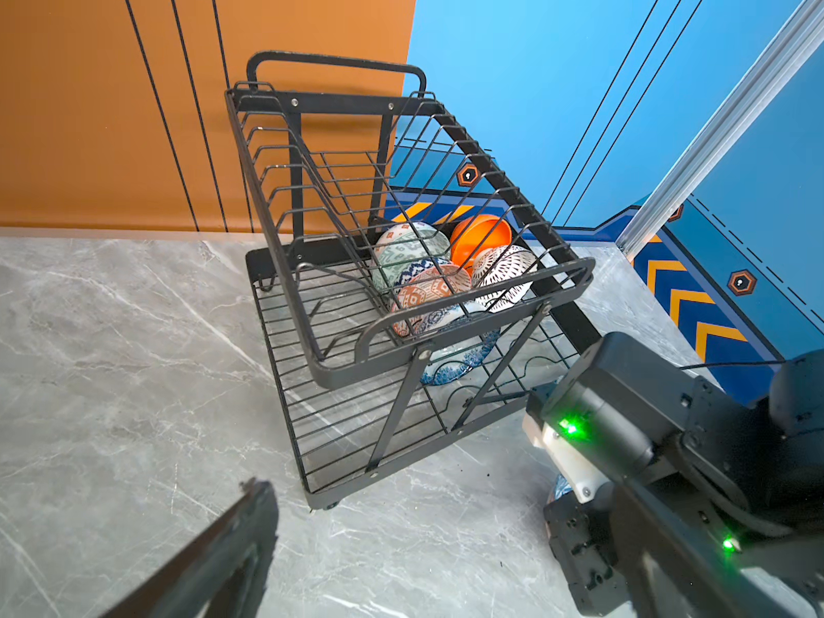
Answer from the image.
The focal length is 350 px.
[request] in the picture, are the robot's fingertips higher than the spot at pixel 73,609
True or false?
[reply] true
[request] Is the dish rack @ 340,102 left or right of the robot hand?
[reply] left
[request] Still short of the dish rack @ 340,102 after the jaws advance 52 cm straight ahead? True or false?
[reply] false
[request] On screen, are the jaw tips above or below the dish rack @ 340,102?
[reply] below
